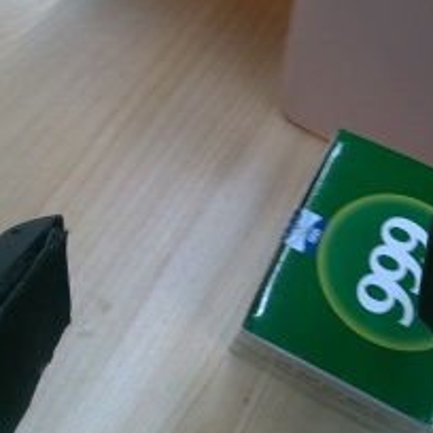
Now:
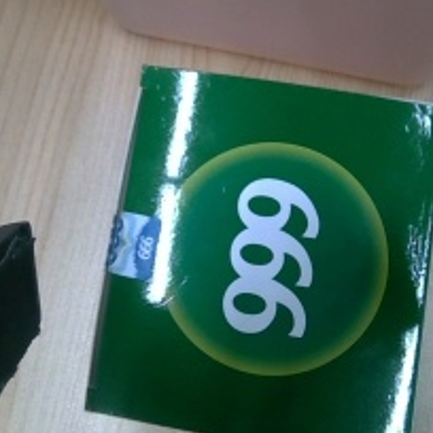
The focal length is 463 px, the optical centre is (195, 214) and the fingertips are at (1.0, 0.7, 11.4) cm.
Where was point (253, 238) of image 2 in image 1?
[387, 252]
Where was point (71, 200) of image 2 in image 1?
[211, 216]
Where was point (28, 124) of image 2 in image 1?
[194, 157]
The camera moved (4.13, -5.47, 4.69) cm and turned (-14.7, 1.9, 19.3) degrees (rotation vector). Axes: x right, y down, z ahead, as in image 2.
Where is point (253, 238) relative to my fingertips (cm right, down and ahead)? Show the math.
In image 1: (387, 252)
Lens distortion: small
Corrected for the turn = (387, 252) rotated by (14.7, -1.9, -19.3) degrees = (356, 70)
Disparity in y = 70 - 238 = -168 px
Pixels from centre = 70 - 214 = -144 px
Depth = (focal length * move down - pixels from centre * move ahead) / disparity = (463 * (-5.47) - (-144) * 4.69) / (-168) = (-2532.61 - (-675.36)) / (-168) = -1857.25 / (-168) = 11.1 cm
Right of the camera = (x - centre x) * depth / focal length = (253 - 195) * 11.1 / 463 = 1.4 cm
Down from the camera = (y - centre y) * depth / focal length = (238 - 214) * 11.1 / 463 = 0.6 cm
Offset = (right, down, depth) - fingertips = (1.4, 0.6, 11.1) - (1.0, 0.7, 11.4) = (0.4, -0.1, -0.3) cm
Is that point where the fingertips would close? yes
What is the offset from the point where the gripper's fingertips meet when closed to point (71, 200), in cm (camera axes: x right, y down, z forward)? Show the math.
In image 1: (211, 216)
Lens distortion: small
Corrected for the turn = (211, 216) rotated by (14.7, -1.9, -19.3) degrees = (176, 94)
Disparity in y = 94 - 200 = -106 px
Pixels from centre = 94 - 214 = -120 px
Depth = (focal length * move down - pixels from centre * move ahead) / disparity = (463 * (-5.47) - (-120) * 4.69) / (-106) = (-2532.61 - (-562.8)) / (-106) = -1969.81 / (-106) = 18.6 cm
Right of the camera = (x - centre x) * depth / focal length = (71 - 195) * 18.6 / 463 = -5.0 cm
Down from the camera = (y - centre y) * depth / focal length = (200 - 214) * 18.6 / 463 = -0.6 cm
Offset = (right, down, depth) - fingertips = (-5.0, -0.6, 18.6) - (1.0, 0.7, 11.4) = (-6.0, -1.3, 7.2) cm
Is that point where the fingertips would close? no
